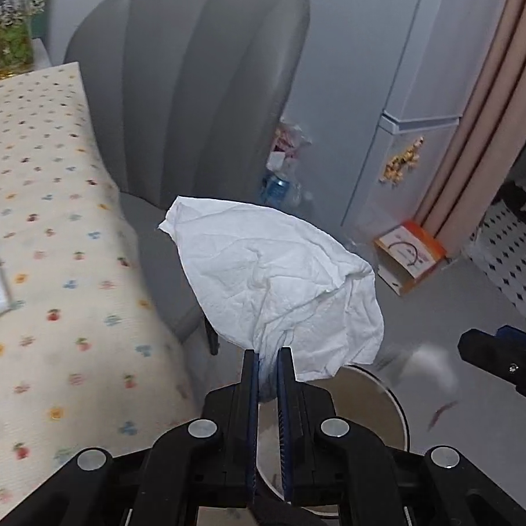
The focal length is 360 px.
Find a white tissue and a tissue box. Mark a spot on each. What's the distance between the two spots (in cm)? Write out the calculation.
White tissue: pixel (271, 281), depth ≈ 12.3 cm
Tissue box: pixel (407, 252), depth ≈ 120.3 cm
Offset across the image ≈ 51.4 cm
Depth offset = 120.3 - 12.3 = 108.0 cm
Straight-line distance = √(offset across the image² + depth offset²) = √(51.4² + 108.0²) = 119.6 cm
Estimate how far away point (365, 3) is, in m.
0.694
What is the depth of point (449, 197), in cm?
119.3
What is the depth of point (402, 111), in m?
0.784
